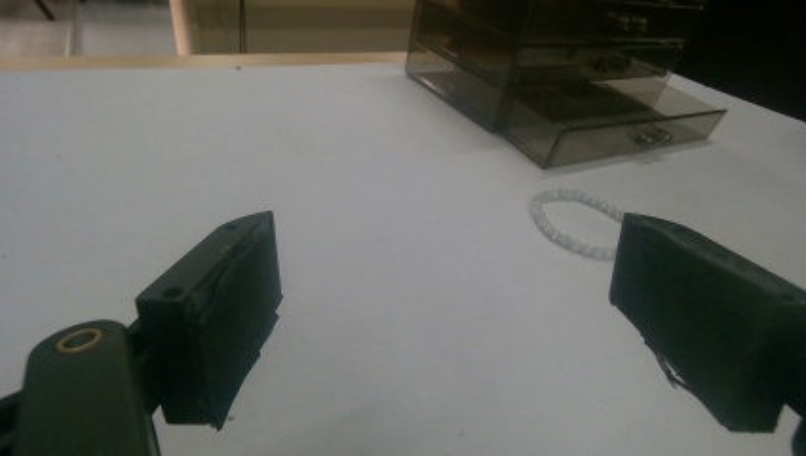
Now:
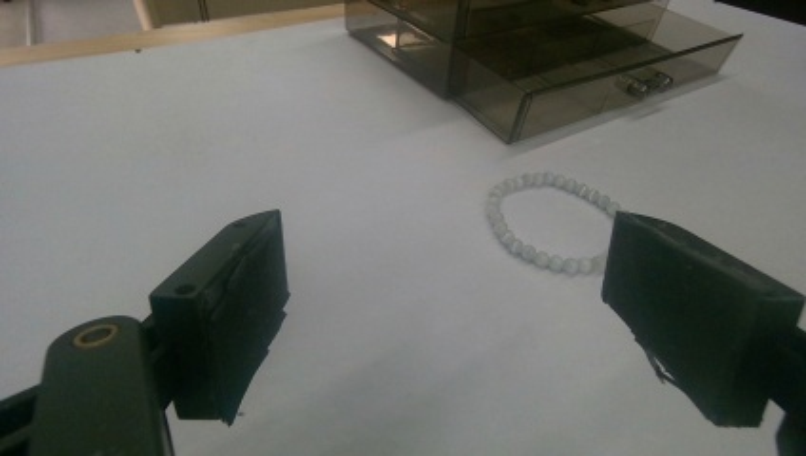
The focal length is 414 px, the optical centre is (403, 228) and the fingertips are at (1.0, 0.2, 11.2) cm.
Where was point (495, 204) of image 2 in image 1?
[538, 206]
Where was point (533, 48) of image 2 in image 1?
[562, 101]
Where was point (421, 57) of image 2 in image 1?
[472, 98]
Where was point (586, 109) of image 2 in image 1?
[603, 151]
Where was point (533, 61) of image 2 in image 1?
[562, 112]
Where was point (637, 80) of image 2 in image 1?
[644, 134]
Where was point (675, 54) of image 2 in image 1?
[675, 117]
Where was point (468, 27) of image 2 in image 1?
[516, 78]
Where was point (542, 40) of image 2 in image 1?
[570, 96]
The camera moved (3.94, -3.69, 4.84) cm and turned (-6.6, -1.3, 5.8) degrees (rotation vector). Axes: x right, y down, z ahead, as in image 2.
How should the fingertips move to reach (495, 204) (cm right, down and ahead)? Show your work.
Same point in image 1: (538, 206)
Lens distortion: small
Without the rotation = (538, 206) rotated by (6.6, 1.3, -5.8) degrees = (545, 143)
Shift in y = 143 - 204 = -61 px
Pixels from centre = 143 - 228 = -85 px
Depth = (focal length × move down - pixels from centre × move ahead) / shift = (414 × (-3.69) - (-85) × 4.84) / (-61) = (-1527.66 - (-411.4)) / (-61) = -1116.26 / (-61) = 18.3 cm
Right of the camera = (x - centre x) × depth / focal length = (495 - 403) × 18.3 / 414 = 4.1 cm
Down from the camera = (y - centre y) × depth / focal length = (204 - 228) × 18.3 / 414 = -1.1 cm
From the fingertips = (right, down, depth) - fingertips = (4.1, -1.1, 18.3) - (1.0, 0.2, 11.2) = (3.1, -1.3, 7.1) cm
If I closed now, would that point be between the fingertips? no
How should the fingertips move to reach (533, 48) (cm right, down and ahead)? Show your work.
Same point in image 1: (562, 101)
Lens distortion: small
Without the rotation = (562, 101) rotated by (6.6, 1.3, -5.8) degrees = (564, 28)
Shift in x = 564 - 533 = 31 px
Pixels from centre = 564 - 403 = 161 px
Depth = (focal length × move right - pixels from centre × move ahead) / shift = (414 × 3.94 - 161 × 4.84) / 31 = (1631.16 - 779.24) / 31 = 851.92 / 31 = 27.5 cm
Right of the camera ≈ 8.7 cm
Down from the camera ≈ -12.1 cm
From the fingertips = (right, down, depth) - fingertips = (8.7, -12.1, 27.5) - (1.0, 0.2, 11.2) = (7.7, -12.3, 16.3) cm
If I closed now, would that point be between the fingertips? no
